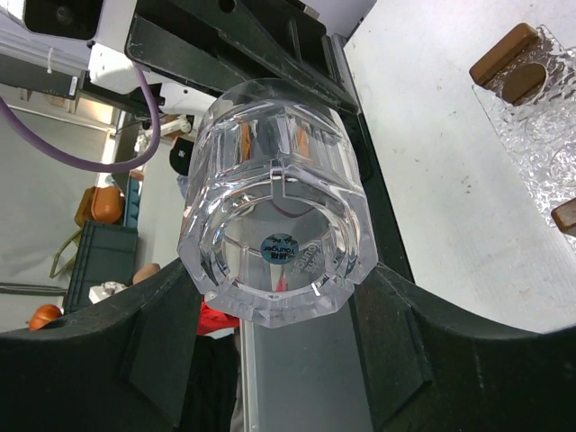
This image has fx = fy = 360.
Q: Fingertips to the glittery tray at [540, 118], what's the distance? Use mm. Answer in a sentence.
A: The glittery tray at [540, 118] is located 352 millimeters from the end effector's fingertips.
